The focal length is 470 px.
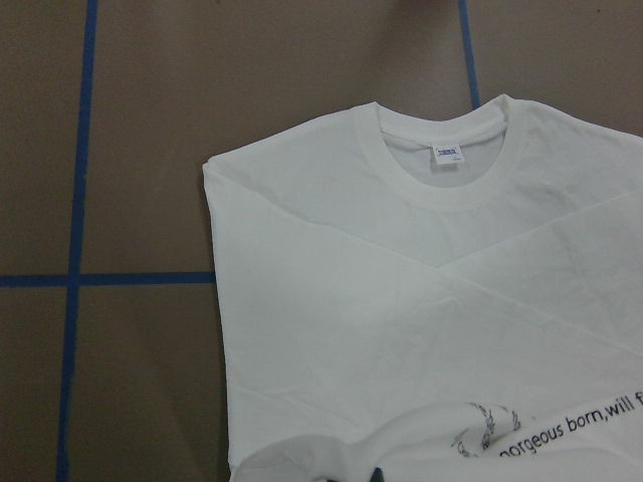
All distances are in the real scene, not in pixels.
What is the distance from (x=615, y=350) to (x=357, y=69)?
38.9cm

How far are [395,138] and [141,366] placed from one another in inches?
12.71

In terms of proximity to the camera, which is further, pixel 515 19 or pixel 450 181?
pixel 515 19

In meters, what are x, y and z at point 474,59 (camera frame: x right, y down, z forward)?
(0.172, -0.207, 0.525)

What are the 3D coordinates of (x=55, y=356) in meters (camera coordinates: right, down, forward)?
(-0.218, 0.093, 0.381)

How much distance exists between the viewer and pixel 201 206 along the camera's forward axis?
1.416 ft

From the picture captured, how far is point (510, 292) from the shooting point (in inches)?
18.18

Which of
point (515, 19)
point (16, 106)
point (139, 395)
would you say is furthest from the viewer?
point (515, 19)

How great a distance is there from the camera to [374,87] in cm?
49.3

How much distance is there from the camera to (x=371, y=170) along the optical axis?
46.7cm

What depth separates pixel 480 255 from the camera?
0.47m

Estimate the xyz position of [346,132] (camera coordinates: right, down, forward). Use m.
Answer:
(0.024, -0.113, 0.473)

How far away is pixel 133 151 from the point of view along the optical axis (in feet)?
1.42

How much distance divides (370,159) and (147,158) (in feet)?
0.70

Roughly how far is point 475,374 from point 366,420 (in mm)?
112

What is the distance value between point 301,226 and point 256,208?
4.6 cm

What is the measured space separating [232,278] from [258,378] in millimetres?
89

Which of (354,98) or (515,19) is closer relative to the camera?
(354,98)

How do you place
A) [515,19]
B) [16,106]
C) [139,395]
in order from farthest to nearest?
[515,19], [16,106], [139,395]

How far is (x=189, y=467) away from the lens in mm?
379

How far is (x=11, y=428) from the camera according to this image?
0.36 metres

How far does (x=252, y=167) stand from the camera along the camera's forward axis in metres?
0.45

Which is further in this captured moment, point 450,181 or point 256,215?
point 450,181
